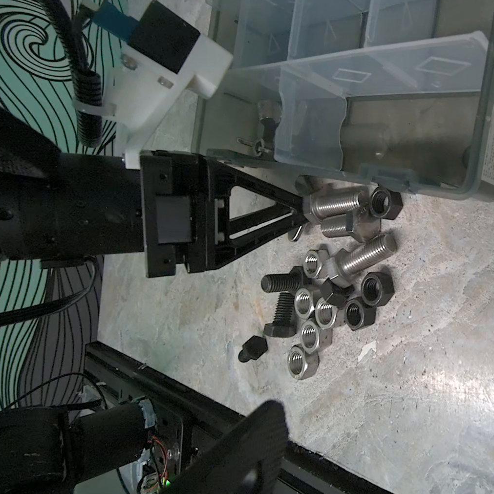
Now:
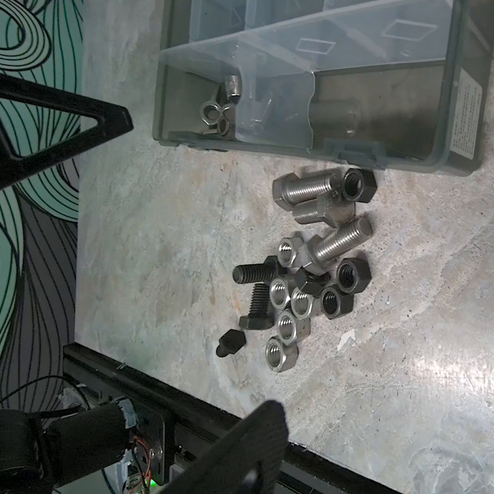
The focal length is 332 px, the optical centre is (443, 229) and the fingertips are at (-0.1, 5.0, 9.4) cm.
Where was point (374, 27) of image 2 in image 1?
[410, 62]
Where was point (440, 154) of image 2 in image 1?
[472, 183]
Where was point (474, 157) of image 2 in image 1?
out of view
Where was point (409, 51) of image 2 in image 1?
[439, 83]
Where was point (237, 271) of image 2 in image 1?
[266, 280]
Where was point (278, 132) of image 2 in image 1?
[311, 153]
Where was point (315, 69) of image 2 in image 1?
[348, 95]
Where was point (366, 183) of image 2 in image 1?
[393, 201]
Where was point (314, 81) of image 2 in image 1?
[346, 105]
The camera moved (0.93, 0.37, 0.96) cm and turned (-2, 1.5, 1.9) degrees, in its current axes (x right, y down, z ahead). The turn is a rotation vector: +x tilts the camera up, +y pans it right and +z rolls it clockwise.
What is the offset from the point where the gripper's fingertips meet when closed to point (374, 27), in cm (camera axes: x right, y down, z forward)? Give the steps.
Same point in image 1: (410, 62)
Lens distortion: small
Without the rotation = (410, 62) rotated by (2, -1.5, -1.9) degrees = (395, 48)
Parallax in x = 395 - 374 = 21 px
Pixels from centre = 395 - 443 = -48 px
Depth = (focal length * move right - pixels from centre * move ahead) / parallax = (332 * 0.93 - (-48) * 0.96) / 21 = (308.76 - (-46.08)) / 21 = 354.84 / 21 = 16.9 cm
Right of the camera ≈ -3.6 cm
Down from the camera ≈ -9.7 cm
Offset = (right, down, depth) - fingertips = (-3.6, -9.7, 16.9) - (-0.1, 5.0, 9.4) = (-3.5, -14.7, 7.5) cm
Is that point where the fingertips would close? no
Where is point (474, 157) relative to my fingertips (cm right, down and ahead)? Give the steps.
Same point in image 1: out of view, so can't triangulate
Depth ≈ 17.4 cm
Right of the camera ≈ 1.6 cm
Down from the camera ≈ -3.5 cm
Offset = (right, down, depth) - fingertips = (1.6, -3.5, 17.4) - (-0.1, 5.0, 9.4) = (1.7, -8.5, 8.0) cm
Is that point where the fingertips would close? no
